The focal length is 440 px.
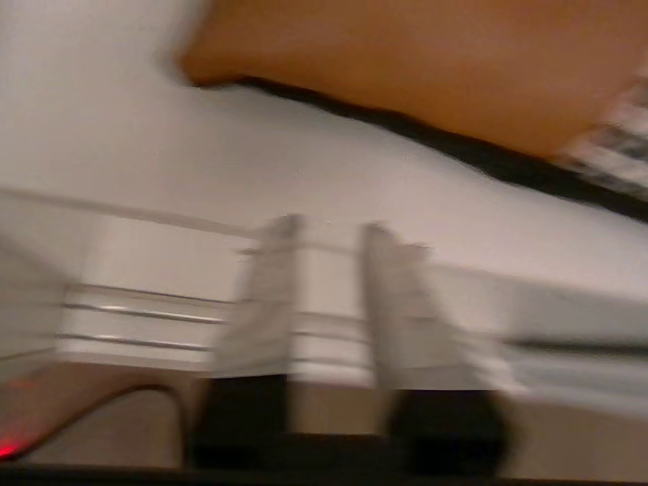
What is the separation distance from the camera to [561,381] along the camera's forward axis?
77.4 cm

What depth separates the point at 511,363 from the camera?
846mm

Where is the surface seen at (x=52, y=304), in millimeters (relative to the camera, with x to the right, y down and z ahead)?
(-317, 72, 486)

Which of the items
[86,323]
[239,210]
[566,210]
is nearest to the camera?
[239,210]

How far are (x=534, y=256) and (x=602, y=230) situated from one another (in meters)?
0.067

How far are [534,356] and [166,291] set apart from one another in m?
0.639

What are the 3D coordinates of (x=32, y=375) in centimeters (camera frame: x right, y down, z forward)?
(-41.9, 19.1, 59.4)

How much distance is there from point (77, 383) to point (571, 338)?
0.795 meters

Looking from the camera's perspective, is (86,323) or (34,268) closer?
(34,268)

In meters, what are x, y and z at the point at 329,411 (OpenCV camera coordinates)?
(0.009, 0.290, 0.755)

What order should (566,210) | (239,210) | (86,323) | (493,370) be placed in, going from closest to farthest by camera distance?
1. (239,210)
2. (566,210)
3. (86,323)
4. (493,370)

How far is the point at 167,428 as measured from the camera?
64.8 cm

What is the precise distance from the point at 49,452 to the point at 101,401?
0.297 feet

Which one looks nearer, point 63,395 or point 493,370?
point 63,395

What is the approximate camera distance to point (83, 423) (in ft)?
1.986

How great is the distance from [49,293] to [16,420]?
255 mm

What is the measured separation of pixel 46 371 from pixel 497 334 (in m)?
0.776

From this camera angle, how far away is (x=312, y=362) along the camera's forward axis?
0.714 m

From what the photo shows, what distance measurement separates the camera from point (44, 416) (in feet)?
1.926

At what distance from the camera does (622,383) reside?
2.223ft

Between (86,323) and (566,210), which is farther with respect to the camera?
(86,323)

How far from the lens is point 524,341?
85.2 cm

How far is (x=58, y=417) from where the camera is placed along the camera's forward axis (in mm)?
594
